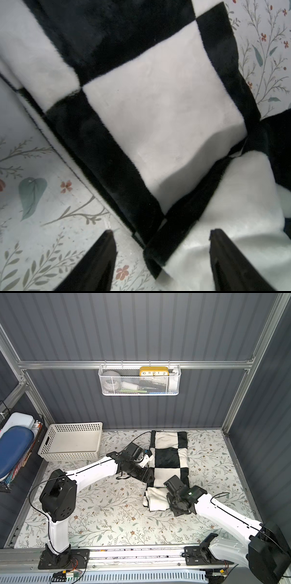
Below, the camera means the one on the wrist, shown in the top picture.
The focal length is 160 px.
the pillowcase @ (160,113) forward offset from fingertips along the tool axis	4.4 inches
